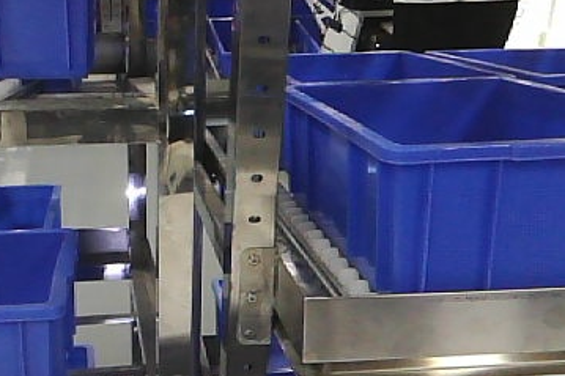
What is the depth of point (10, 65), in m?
1.132
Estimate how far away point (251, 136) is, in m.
0.812
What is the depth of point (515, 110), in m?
1.128
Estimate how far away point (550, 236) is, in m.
0.772
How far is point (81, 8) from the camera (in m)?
1.138
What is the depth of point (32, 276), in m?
1.169
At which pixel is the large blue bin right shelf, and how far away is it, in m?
(461, 180), 0.746 m
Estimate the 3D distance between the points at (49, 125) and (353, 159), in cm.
33.3
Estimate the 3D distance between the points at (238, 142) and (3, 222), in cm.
88.5
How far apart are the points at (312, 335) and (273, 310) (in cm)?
14.1
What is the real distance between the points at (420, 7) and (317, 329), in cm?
225.4
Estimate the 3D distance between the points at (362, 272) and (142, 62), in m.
0.735
